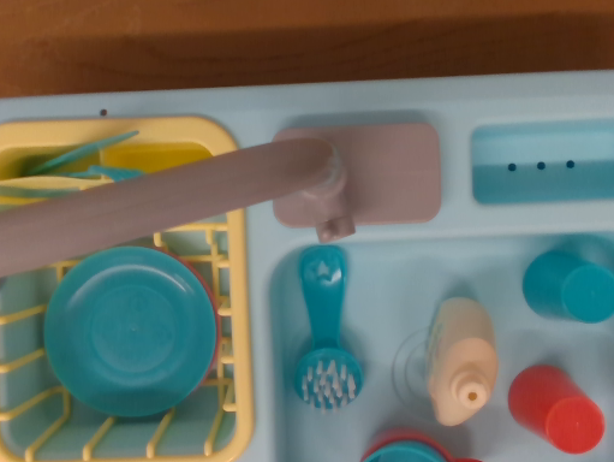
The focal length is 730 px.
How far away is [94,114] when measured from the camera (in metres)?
0.384

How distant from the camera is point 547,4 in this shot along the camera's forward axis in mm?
472

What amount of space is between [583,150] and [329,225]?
6.91 inches

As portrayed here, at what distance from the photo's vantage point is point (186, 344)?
0.421 metres

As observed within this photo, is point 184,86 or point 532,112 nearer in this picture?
point 532,112

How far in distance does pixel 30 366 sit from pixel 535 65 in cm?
35.6

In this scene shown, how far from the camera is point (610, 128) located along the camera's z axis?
1.304 feet

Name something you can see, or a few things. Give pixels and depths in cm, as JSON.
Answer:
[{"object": "red cup", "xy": [555, 407], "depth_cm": 38.4}, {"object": "detergent bottle", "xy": [463, 357], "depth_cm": 36.0}, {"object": "sink basin", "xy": [388, 282], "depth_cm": 43.8}, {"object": "teal plate", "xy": [130, 330], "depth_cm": 42.5}, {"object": "beige faucet", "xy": [148, 209], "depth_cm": 20.6}, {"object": "small light-blue tray", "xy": [562, 164], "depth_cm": 41.7}]

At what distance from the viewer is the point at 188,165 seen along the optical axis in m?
0.218

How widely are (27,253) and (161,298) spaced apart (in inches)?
9.00

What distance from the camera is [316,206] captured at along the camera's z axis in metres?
0.328

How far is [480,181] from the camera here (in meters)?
0.416

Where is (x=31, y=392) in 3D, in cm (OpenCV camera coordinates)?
(-15.5, 9.1, 41.2)

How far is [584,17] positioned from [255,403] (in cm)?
31.5

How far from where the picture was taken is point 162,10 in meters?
0.478

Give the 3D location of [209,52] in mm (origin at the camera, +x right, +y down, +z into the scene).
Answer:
(-63, -115, 476)

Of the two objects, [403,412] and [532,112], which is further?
[403,412]
